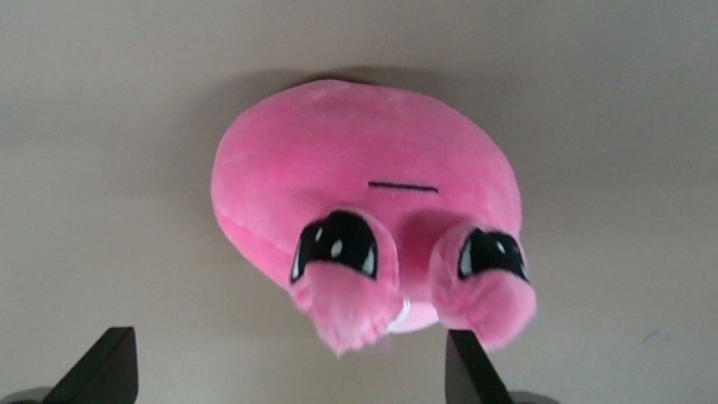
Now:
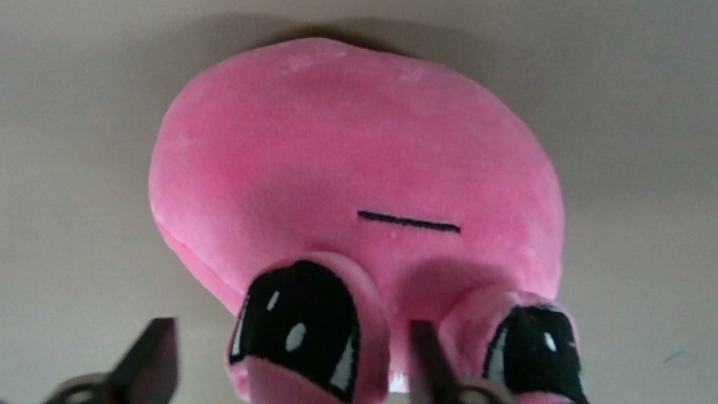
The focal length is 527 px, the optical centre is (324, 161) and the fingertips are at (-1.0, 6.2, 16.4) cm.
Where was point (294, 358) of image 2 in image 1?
[337, 259]
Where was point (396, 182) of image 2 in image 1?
[391, 161]
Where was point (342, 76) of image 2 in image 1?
[348, 100]
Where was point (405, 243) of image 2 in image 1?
[401, 200]
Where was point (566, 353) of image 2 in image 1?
[512, 254]
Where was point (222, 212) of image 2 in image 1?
[275, 195]
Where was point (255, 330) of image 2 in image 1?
[309, 253]
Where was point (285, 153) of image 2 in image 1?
[316, 149]
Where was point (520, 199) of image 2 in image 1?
[479, 172]
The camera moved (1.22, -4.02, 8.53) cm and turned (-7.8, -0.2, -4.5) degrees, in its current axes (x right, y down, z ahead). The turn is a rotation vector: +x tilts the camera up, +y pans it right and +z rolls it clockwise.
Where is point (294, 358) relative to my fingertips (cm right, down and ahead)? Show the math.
Match in image 1: (337, 259)
Lens distortion: small
Corrected for the turn = (337, 259) rotated by (7.8, 0.2, 4.5) degrees = (334, 187)
Disparity in y = 187 - 358 = -171 px
Pixels from centre = 187 - 161 = 26 px
Depth = (focal length × move down - pixels from centre × move ahead) / disparity = (527 × (-4.02) - 26 × 8.53) / (-171) = (-2118.54 - 221.78) / (-171) = -2340.32 / (-171) = 13.7 cm
Right of the camera = (x - centre x) × depth / focal length = (294 - 324) × 13.7 / 527 = -0.8 cm
Down from the camera = (y - centre y) × depth / focal length = (358 - 161) × 13.7 / 527 = 5.1 cm
Offset = (right, down, depth) - fingertips = (-0.8, 5.1, 13.7) - (-1.0, 6.2, 16.4) = (0.2, -1.1, -2.7) cm
Between the fingers? maybe
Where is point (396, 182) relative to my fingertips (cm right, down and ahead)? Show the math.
Match in image 1: (391, 161)
Lens distortion: small
Corrected for the turn = (391, 161) rotated by (7.8, 0.2, 4.5) degrees = (396, 94)
Disparity in y = 94 - 182 = -88 px
Pixels from centre = 94 - 161 = -67 px
Depth = (focal length × move down - pixels from centre × move ahead) / disparity = (527 × (-4.02) - (-67) × 8.53) / (-88) = (-2118.54 - (-571.51)) / (-88) = -1547.03 / (-88) = 17.6 cm
Right of the camera = (x - centre x) × depth / focal length = (396 - 324) × 17.6 / 527 = 2.4 cm
Down from the camera = (y - centre y) × depth / focal length = (182 - 161) × 17.6 / 527 = 0.7 cm
Offset = (right, down, depth) - fingertips = (2.4, 0.7, 17.6) - (-1.0, 6.2, 16.4) = (3.4, -5.5, 1.2) cm
Between the fingers? no
